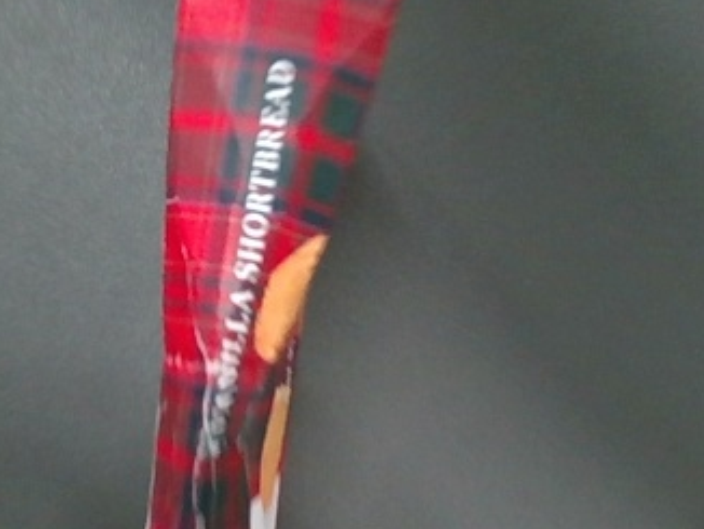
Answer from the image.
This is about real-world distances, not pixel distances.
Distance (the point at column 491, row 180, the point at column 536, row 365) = 6cm.
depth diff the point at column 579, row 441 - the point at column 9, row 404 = 4cm.
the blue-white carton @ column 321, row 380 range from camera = Not in frame.
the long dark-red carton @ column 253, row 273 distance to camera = 15cm.
